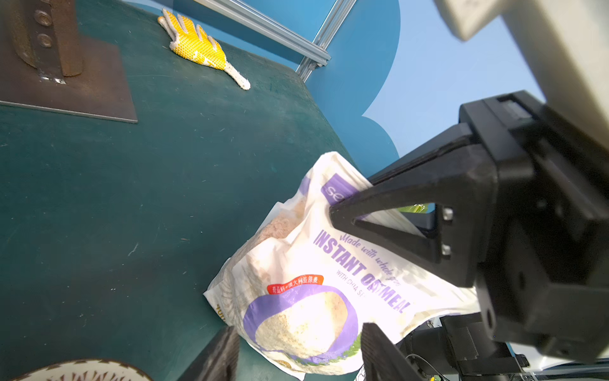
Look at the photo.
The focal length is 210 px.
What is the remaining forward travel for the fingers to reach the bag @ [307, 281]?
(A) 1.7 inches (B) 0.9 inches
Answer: (A) 1.7 inches
